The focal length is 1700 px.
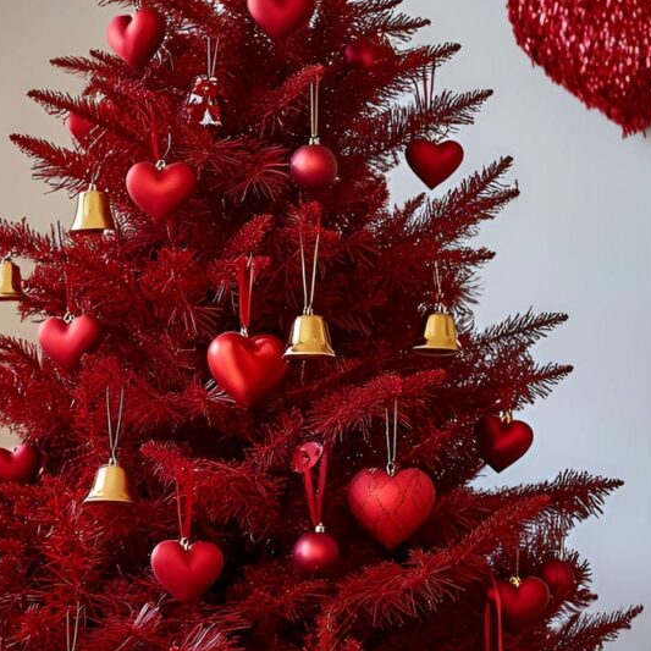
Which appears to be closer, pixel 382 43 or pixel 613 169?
pixel 382 43

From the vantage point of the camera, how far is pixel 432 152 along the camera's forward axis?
94.9 inches

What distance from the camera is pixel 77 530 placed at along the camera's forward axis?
7.25 ft

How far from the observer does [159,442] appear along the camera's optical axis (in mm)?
2253

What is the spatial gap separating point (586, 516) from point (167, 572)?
0.68 meters

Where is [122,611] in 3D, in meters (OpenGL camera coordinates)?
(-0.26, -0.37, -2.20)

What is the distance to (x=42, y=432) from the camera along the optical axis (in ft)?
7.74

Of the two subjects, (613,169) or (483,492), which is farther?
(613,169)

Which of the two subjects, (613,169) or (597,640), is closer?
(597,640)

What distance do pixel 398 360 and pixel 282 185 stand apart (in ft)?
0.96

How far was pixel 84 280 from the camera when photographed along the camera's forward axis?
7.47 feet

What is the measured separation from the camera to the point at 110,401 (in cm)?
225

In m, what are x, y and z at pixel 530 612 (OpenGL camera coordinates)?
(0.27, -0.38, -2.24)

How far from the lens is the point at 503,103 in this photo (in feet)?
10.5

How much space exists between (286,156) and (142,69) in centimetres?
24

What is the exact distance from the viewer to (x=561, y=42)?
122 inches

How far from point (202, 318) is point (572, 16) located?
1.15 metres

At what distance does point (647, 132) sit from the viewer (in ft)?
10.2

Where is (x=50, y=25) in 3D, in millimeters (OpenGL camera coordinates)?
(-576, 630, -3568)

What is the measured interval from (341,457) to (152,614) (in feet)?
1.14

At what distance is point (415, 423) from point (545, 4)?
112 cm
